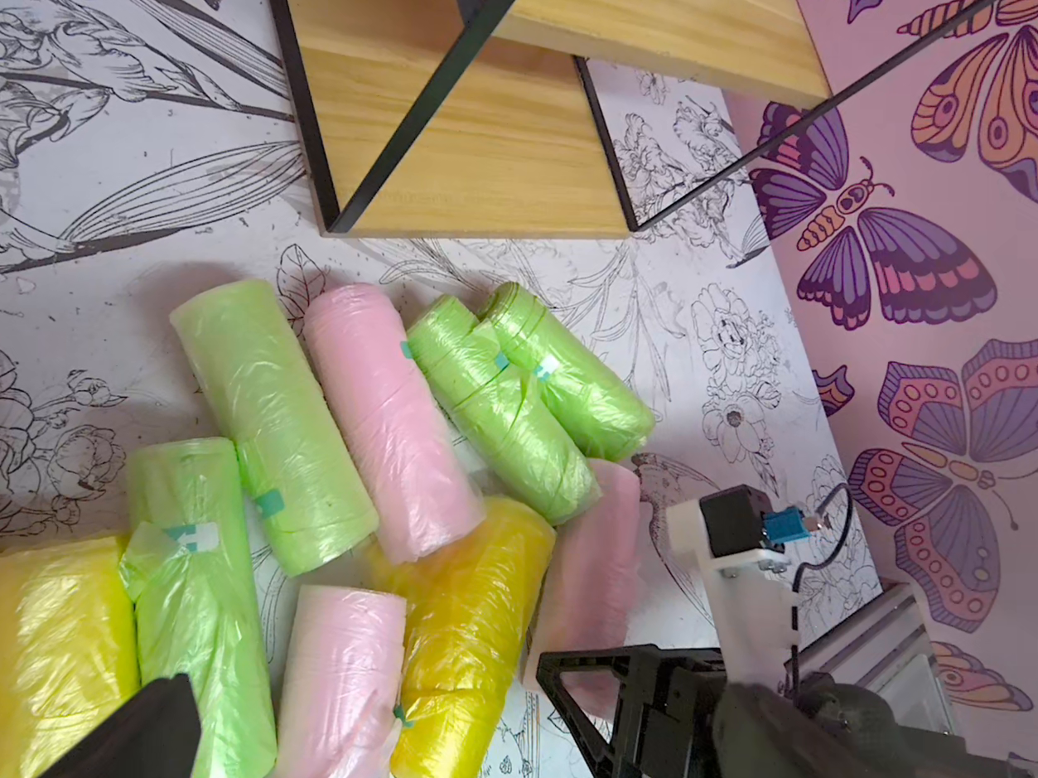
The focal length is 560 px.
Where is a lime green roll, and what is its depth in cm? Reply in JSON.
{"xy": [490, 395], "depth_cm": 32.3}
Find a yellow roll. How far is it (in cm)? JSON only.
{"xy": [473, 585], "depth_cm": 29.1}
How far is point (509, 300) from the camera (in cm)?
35.2
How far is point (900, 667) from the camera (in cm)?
55.5
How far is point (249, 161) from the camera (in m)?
0.33
